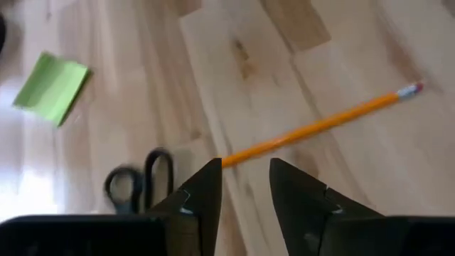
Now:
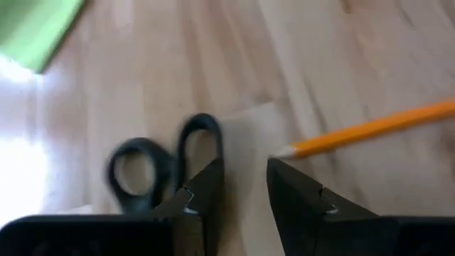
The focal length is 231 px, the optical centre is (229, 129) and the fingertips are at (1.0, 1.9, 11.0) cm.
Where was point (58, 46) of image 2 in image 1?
[69, 108]
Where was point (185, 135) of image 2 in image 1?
[151, 162]
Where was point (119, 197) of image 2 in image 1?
[114, 203]
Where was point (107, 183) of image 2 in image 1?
[106, 194]
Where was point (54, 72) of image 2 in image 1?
[68, 124]
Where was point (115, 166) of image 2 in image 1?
[109, 183]
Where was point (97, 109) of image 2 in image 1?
[97, 147]
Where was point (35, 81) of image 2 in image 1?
[57, 130]
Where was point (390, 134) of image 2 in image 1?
[266, 153]
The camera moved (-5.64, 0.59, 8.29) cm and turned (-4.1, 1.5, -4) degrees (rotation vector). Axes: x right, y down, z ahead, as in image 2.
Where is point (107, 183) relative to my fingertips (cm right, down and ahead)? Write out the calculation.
In image 1: (106, 194)
Lens distortion: small
With the camera's turn undone = (106, 194) rotated by (4.1, -1.5, 4) degrees = (97, 168)
Shift in y = 168 − 183 = -15 px
Pixels from centre = 168 − 129 = 39 px
Depth = (focal length × move down − pixels from centre × move ahead) / shift = (231 × 0.59 − 39 × 8.29) / (-15) = (136.29 − 323.31) / (-15) = -187.02 / (-15) = 12.5 cm
Right of the camera = (x − centre x) × depth / focal length = (107 − 229) × 12.5 / 231 = -6.6 cm
Down from the camera = (y − centre y) × depth / focal length = (183 − 129) × 12.5 / 231 = 2.9 cm
From the fingertips = (right, down, depth) − fingertips = (-6.6, 2.9, 12.5) − (1.0, 1.9, 11.0) = (-7.6, 1.0, 1.5) cm
Between the fingers? no
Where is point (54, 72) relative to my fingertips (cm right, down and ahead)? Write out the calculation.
In image 1: (68, 124)
Lens distortion: small
With the camera's turn undone = (68, 124) rotated by (4.1, -1.5, 4) degrees = (59, 95)
Shift in y = 95 − 72 = 23 px
Pixels from centre = 95 − 129 = -34 px
Depth = (focal length × move down − pixels from centre × move ahead) / shift = (231 × 0.59 − (-34) × 8.29) / 23 = (136.29 − (-281.86)) / 23 = 418.15 / 23 = 18.2 cm
Right of the camera ≈ -14.0 cm
Down from the camera ≈ -4.6 cm
From the fingertips = (right, down, depth) − fingertips = (-14.0, -4.6, 18.2) − (1.0, 1.9, 11.0) = (-15.0, -6.5, 7.2) cm
Between the fingers? no
